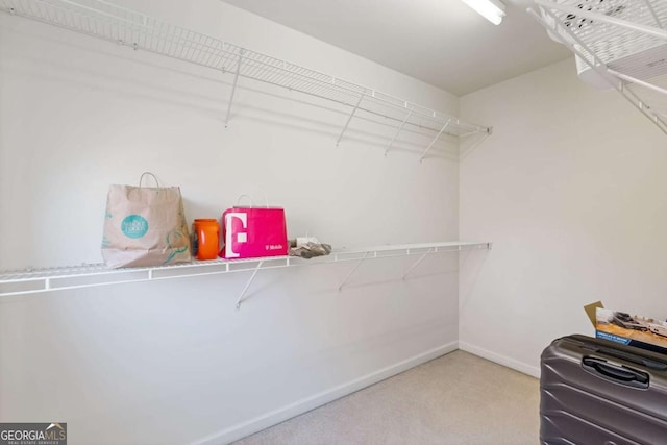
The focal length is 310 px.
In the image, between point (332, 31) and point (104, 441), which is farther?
point (332, 31)

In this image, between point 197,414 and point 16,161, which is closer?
point 16,161

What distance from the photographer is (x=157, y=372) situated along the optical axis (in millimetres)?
1594

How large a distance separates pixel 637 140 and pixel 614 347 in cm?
176

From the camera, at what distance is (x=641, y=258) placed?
2.04 meters

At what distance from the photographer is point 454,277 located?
3086 mm

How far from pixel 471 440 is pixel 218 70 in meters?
2.63

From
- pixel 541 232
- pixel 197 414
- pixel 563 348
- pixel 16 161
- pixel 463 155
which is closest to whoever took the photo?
pixel 563 348

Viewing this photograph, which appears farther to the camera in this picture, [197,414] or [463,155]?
[463,155]

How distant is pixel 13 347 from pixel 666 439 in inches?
90.5

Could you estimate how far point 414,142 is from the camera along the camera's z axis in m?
2.74

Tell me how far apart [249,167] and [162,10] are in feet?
2.91

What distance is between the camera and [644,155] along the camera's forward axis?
2.02 m

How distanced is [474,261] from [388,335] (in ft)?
3.85

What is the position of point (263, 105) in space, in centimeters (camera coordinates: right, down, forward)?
(-44, -73, 192)

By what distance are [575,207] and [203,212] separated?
8.68 ft

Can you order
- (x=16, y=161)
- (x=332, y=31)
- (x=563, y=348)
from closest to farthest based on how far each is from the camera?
(x=563, y=348) < (x=16, y=161) < (x=332, y=31)

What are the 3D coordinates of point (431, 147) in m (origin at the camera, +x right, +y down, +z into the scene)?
(0.93, -0.71, 2.88)

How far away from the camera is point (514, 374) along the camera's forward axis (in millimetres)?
2592

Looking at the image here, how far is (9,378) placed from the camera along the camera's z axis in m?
1.28

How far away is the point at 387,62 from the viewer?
2449 mm

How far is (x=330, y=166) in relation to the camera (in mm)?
2225

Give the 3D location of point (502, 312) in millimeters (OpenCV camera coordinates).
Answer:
(1536, 813, 2779)
